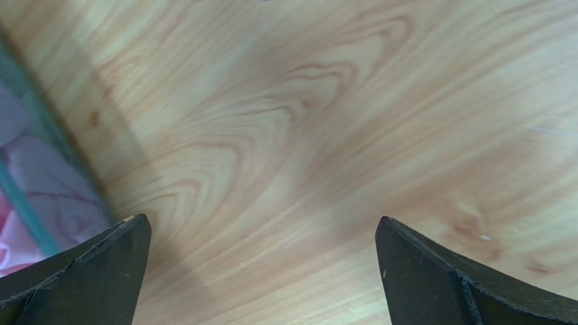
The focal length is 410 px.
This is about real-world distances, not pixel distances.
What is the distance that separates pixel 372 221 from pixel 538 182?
7.3cm

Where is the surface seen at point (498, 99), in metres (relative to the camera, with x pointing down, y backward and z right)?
(-0.026, -0.176, 0.088)

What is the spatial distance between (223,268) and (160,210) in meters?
0.051

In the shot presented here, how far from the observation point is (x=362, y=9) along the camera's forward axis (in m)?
0.180

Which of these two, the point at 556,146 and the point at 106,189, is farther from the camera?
the point at 106,189

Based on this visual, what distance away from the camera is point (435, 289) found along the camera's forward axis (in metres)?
0.099

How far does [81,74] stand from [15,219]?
0.096m

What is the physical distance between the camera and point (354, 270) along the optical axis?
214 millimetres

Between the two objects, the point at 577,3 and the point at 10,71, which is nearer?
the point at 577,3

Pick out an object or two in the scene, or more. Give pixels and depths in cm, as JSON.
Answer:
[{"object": "bin", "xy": [0, 174], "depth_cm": 15.9}]

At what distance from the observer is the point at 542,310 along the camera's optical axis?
0.233ft

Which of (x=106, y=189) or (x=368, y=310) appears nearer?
(x=368, y=310)

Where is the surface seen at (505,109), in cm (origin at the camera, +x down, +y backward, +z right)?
(-2.2, -17.7, 9.1)

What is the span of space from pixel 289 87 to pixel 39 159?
0.129 m

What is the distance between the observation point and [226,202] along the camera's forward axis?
0.223m

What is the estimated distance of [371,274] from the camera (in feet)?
0.695

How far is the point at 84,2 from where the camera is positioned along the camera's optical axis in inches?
8.37

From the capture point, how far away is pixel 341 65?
18.9 cm
